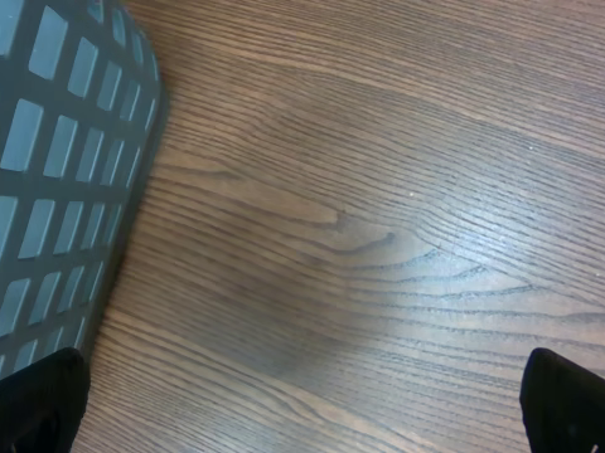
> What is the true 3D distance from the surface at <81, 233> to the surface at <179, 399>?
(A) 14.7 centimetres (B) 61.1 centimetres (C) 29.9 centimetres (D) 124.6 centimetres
(A) 14.7 centimetres
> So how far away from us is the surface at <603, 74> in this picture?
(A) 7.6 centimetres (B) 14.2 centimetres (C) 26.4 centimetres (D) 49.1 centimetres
(C) 26.4 centimetres
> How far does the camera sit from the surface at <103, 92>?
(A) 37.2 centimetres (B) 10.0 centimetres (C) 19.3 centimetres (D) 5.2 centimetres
(C) 19.3 centimetres
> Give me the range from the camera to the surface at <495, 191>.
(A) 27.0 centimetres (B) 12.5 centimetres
(A) 27.0 centimetres
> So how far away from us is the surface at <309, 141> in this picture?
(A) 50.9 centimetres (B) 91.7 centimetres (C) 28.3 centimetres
(C) 28.3 centimetres
